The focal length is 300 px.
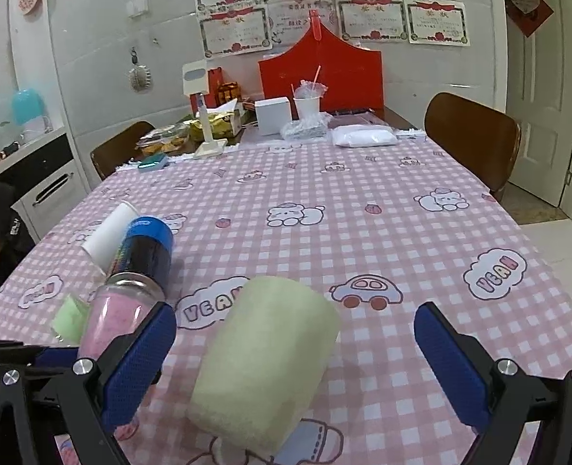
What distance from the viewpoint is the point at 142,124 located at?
99.4 cm

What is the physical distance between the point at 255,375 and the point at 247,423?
0.027 meters

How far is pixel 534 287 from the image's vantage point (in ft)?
0.739

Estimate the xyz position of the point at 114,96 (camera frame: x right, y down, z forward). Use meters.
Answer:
(-0.795, -0.612, 1.098)

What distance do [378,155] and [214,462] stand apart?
0.554 metres

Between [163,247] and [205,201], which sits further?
[205,201]

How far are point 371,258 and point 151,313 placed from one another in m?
0.257

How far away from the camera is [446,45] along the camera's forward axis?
89.9 centimetres

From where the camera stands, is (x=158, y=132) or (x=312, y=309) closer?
(x=312, y=309)

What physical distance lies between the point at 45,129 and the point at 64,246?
4.025 ft

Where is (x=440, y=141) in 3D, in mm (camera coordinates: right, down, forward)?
(439, -255, 735)

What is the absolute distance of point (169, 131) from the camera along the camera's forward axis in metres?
0.791

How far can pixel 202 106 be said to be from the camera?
66.4 centimetres

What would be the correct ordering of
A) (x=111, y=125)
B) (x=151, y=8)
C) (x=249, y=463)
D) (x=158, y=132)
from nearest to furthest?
(x=249, y=463), (x=158, y=132), (x=151, y=8), (x=111, y=125)

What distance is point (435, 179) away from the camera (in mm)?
442

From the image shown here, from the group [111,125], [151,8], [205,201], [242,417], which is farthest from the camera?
[111,125]

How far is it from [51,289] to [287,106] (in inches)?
26.46

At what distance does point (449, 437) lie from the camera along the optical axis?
14.3cm

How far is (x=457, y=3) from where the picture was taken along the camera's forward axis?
0.780 metres

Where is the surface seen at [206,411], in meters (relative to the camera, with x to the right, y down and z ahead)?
(-0.042, 0.095, 0.134)

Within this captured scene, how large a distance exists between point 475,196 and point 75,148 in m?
1.686

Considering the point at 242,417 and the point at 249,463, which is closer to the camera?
the point at 242,417

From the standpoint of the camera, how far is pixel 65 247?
0.419m
